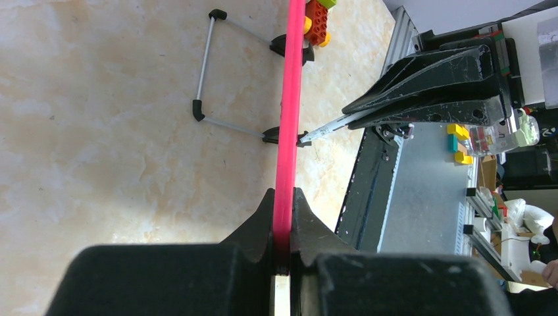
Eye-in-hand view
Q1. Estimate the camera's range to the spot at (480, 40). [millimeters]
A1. approximately 187 mm

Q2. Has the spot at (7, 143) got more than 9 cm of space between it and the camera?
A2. yes

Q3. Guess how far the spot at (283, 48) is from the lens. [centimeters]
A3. approximately 43.9 cm

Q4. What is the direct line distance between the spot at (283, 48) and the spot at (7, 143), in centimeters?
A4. approximately 34.6 cm

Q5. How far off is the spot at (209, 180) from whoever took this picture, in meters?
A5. approximately 0.346 m

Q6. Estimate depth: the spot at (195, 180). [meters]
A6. approximately 0.334 m

